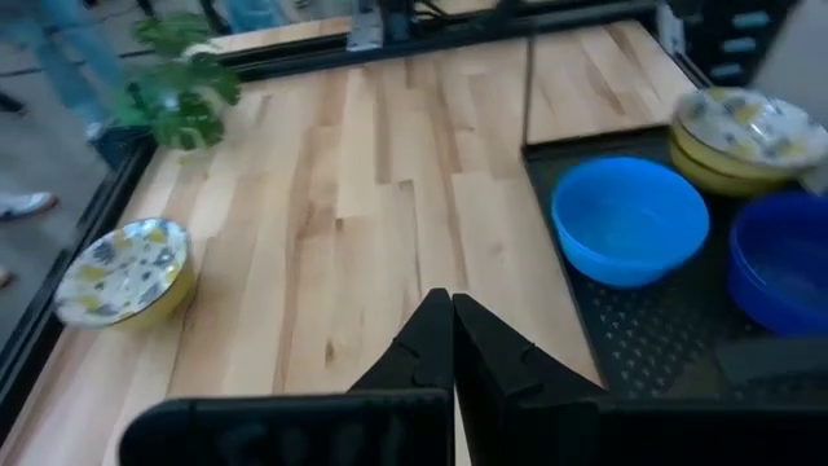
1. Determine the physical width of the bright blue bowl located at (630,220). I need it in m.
Around 0.121 m, I'd say.
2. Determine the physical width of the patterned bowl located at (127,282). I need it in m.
Around 0.124 m, I'd say.
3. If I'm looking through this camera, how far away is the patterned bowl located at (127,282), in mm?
Estimated at 422 mm.
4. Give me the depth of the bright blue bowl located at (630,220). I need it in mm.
It's roughly 388 mm from the lens.
